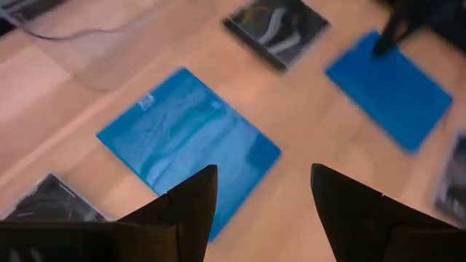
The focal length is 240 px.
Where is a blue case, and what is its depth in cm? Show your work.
Position in the image: (180, 132)
Opposite edges: (137, 101), (247, 196)
Span in pixels = sqrt((247 - 137)^2 + (196 - 101)^2) = 145 px
Real span ≈ 17.2 cm
Distance from the camera = focal length * real span / span in pixels = 240 * 17.2 / 145 = 28.5 cm
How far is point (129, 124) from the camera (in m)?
0.27
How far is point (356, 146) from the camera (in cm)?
33.0
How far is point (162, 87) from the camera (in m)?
0.30
